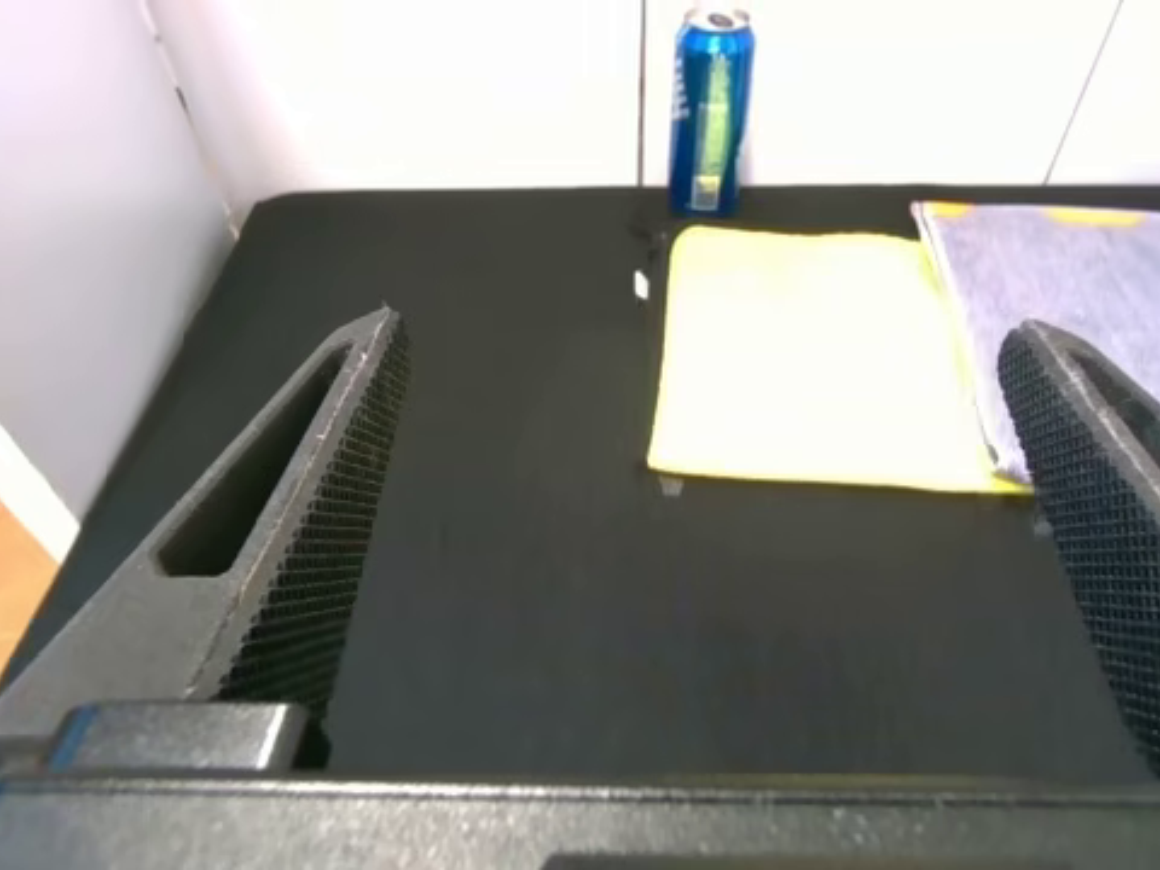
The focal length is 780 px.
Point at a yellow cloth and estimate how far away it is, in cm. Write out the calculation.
Location: (818, 395)
Edges: (665, 348), (966, 366)
Size in pixels = √((966 - 665)² + (366 - 348)²) = 302 px
Actual size ≈ 22.8 cm
Distance = focal length · actual size / size in pixels = 780 · 22.8 / 302 = 58.9 cm
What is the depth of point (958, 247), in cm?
68.6
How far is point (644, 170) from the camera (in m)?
0.738
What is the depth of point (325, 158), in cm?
72.0
